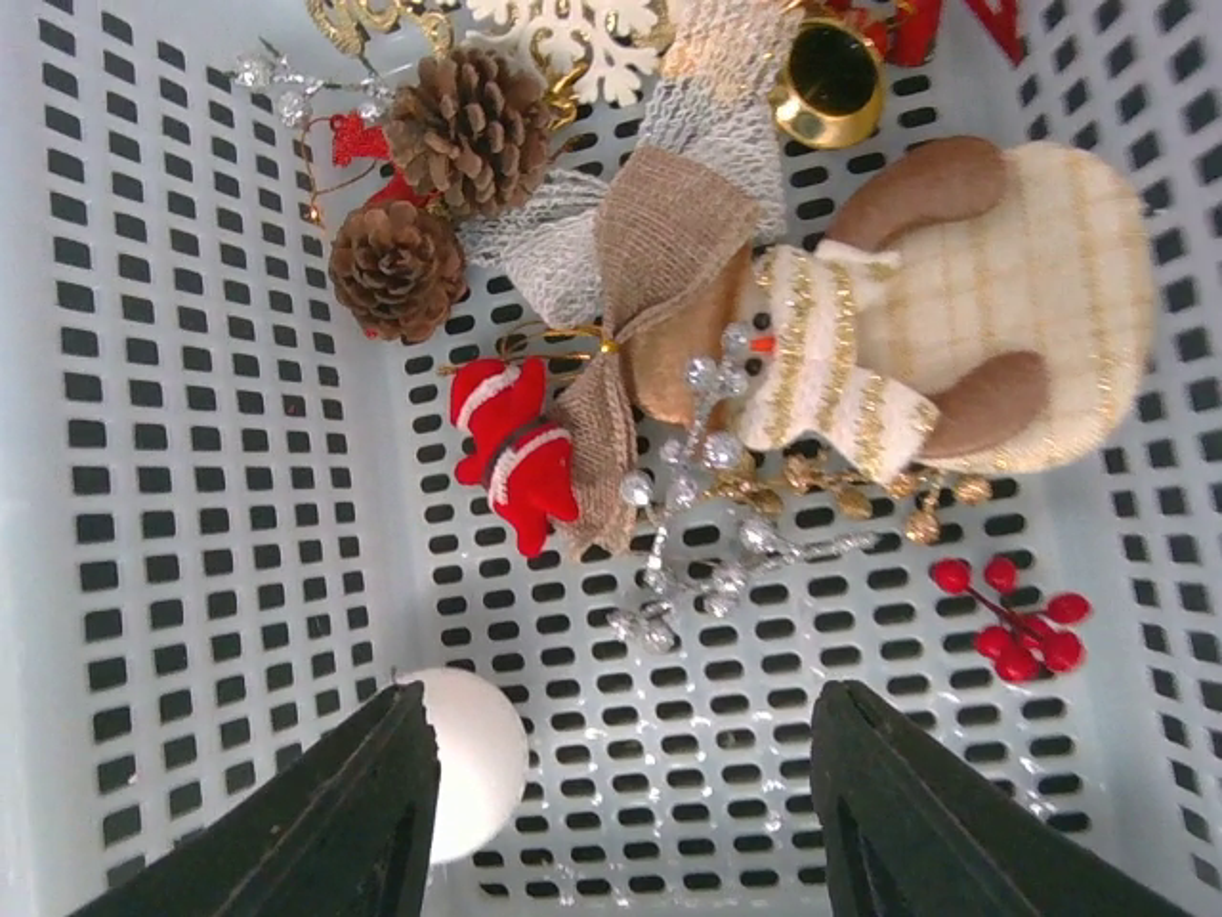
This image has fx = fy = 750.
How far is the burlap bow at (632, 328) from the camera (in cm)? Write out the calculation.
Physical size: about 8.9 cm
Endpoints: (573, 477), (698, 163)
Size in the image = sqrt((698 - 573)^2 + (477 - 163)^2) = 338 px
Distance = focal length * physical size / size in the image = 750 * 8.9 / 338 = 19.7 cm
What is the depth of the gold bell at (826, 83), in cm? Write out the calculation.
Physical size: about 2.7 cm
Endpoints: (785, 64), (880, 108)
Size in the image = sqrt((880 - 785)^2 + (108 - 64)^2) = 105 px
Distance = focal length * physical size / size in the image = 750 * 2.7 / 105 = 19.3 cm
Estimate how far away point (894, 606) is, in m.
0.200
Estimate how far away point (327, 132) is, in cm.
23.9
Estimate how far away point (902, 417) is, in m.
0.167
